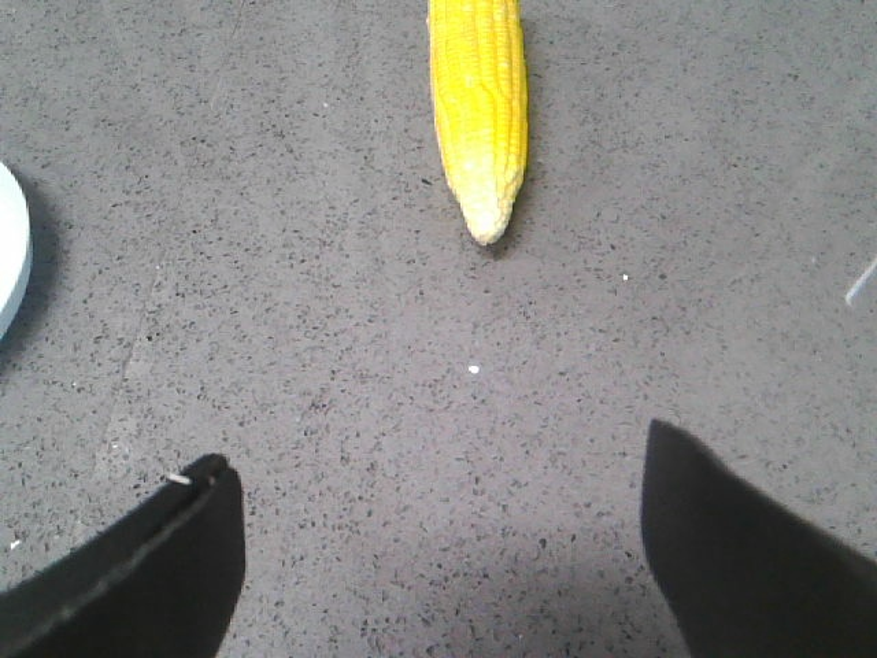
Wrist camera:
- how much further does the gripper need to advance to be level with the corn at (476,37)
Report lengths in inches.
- 10.7 in or so.
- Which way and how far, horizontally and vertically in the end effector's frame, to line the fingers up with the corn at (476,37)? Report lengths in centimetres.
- Go 1.6 cm to the right and 8.1 cm up.
